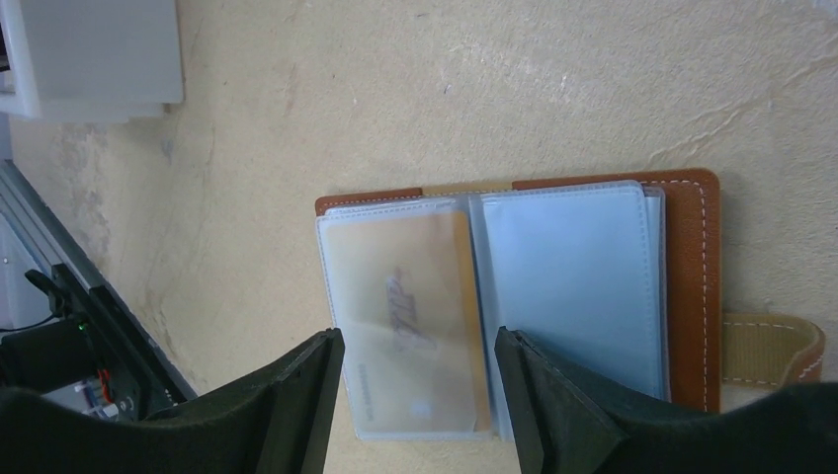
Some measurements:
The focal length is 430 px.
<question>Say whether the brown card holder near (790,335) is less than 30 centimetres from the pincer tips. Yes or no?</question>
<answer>yes</answer>
